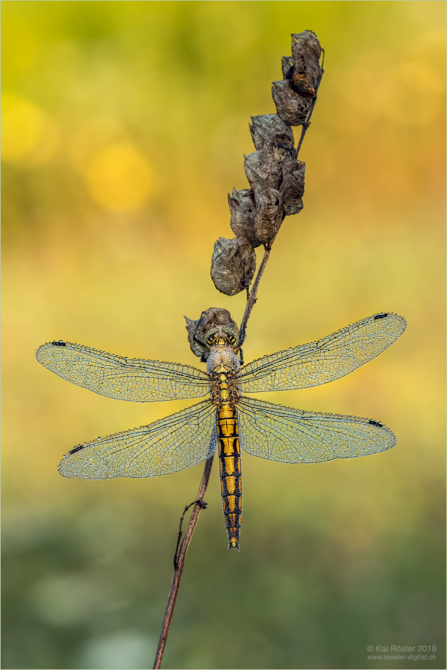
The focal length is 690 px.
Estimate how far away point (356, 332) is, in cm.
15.4
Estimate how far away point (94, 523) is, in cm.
21.9
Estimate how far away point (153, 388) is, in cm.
15.2
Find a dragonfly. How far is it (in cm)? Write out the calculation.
Location: (226, 409)
Edges: (62, 459), (403, 331)
Size in the image = √((403 − 62)² + (459 − 331)²) = 364 px
True size ≈ 7.9 cm
Depth = focal length × true size ÷ size in the image = 690 × 7.9 ÷ 364 = 15.0 cm
